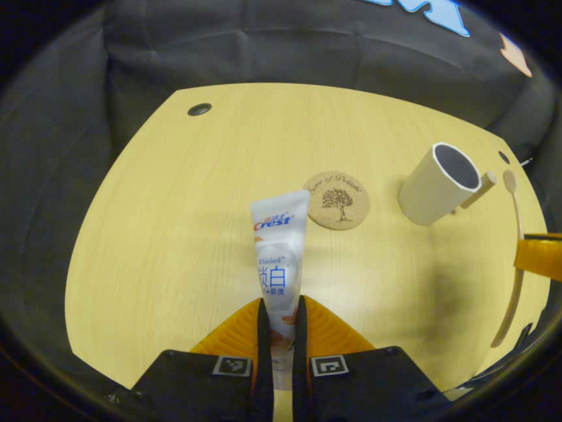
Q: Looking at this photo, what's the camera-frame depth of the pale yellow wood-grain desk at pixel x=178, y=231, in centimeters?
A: 26.7 centimeters.
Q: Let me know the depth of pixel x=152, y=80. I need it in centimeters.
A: 42.8 centimeters.
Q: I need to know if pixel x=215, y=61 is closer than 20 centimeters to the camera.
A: No.
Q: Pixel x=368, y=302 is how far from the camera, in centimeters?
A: 22.0 centimeters.
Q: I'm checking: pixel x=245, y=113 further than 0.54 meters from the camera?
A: No.
